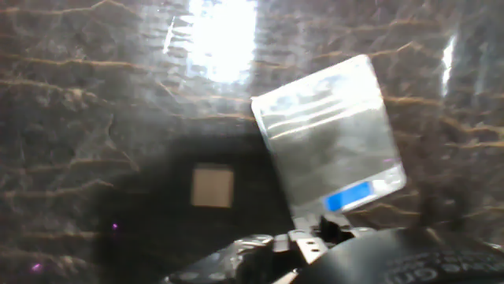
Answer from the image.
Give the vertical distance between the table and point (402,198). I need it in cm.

0.0

